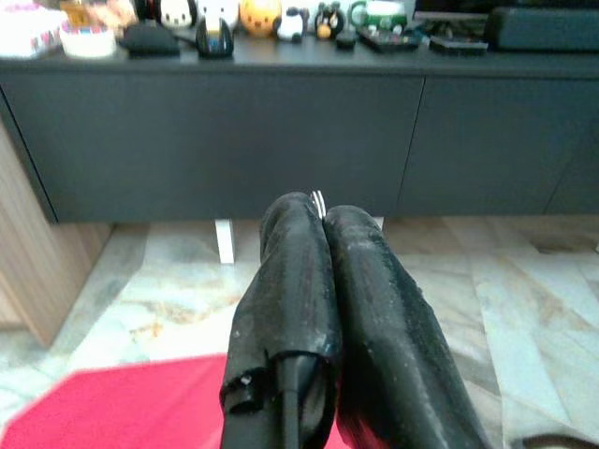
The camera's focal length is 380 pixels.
- Which one's further back, the surface at (560, 363) or the surface at (187, 407)? Reply in plain English.
- Between the surface at (187, 407) and the surface at (560, 363), the one that lies farther from the camera is the surface at (560, 363).
- How much depth separates the surface at (579, 330) from the surface at (138, 238), in cm? Reply in plain English.
- Measured from the camera, the surface at (138, 238) sits behind the surface at (579, 330) by 23.5cm.
- Depth estimate for the surface at (276, 246), please. In cm, please. Reply in plain English.
- Looking through the camera, the surface at (276, 246) is about 6.8cm away.
